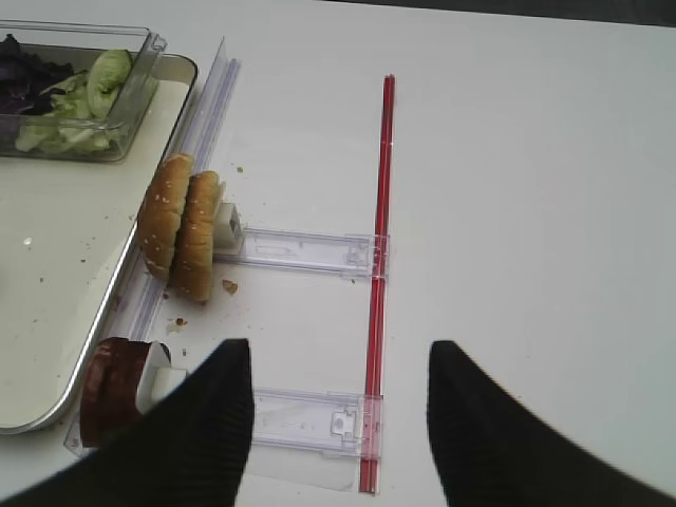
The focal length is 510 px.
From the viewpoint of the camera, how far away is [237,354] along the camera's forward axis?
0.355ft

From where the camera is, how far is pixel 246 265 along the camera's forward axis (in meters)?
0.386

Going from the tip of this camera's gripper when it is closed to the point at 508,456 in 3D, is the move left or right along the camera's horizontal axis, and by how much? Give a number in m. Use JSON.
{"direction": "right", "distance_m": 0.023}

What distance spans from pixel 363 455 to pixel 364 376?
49 millimetres

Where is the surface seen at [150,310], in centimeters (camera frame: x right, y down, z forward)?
(-13.3, 5.1, 36.2)

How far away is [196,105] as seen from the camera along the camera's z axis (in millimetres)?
491

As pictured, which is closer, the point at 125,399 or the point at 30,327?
the point at 125,399

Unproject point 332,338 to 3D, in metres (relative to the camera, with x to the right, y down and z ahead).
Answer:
(-0.006, 0.070, 0.355)

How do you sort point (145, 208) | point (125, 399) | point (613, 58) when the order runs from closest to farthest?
point (125, 399)
point (145, 208)
point (613, 58)

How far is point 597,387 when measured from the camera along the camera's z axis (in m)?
0.340

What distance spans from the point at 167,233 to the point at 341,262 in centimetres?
12.9

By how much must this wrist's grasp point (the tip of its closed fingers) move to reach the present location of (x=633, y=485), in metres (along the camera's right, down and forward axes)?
(0.037, 0.005, -0.058)

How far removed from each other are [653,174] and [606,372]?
8.15 inches

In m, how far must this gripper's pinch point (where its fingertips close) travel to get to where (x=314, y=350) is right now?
0.234

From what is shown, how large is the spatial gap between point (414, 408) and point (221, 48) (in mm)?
403

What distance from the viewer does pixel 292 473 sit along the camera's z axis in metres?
0.305

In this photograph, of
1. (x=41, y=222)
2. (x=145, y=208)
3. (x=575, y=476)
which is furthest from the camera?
(x=41, y=222)

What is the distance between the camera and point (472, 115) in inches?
19.53

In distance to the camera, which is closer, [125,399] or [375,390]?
[125,399]

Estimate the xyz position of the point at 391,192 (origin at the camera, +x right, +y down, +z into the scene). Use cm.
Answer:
(4.2, -3.8, 43.4)

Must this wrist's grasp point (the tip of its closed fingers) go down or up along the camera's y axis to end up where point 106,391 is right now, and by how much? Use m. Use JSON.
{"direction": "down", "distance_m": 0.055}

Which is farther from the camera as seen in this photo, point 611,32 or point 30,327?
point 611,32

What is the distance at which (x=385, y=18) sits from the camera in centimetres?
58.8

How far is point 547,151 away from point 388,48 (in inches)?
8.02

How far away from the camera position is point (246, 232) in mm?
402

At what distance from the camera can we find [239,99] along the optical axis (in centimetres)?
50.1

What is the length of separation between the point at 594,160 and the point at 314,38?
1.016 ft
